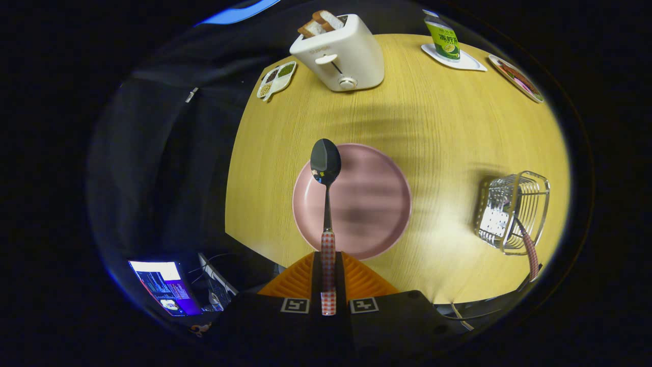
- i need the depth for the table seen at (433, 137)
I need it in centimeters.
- Roughly 21.7 centimeters.
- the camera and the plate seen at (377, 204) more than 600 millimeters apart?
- No
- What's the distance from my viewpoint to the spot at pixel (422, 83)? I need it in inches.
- I'd estimate 8.7 inches.
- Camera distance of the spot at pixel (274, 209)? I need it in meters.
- I'd estimate 0.368 meters.
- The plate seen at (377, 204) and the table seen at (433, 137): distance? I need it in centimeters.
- About 15.5 centimeters apart.
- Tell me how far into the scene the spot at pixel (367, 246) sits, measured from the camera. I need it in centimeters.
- Depth: 24.7 centimeters.
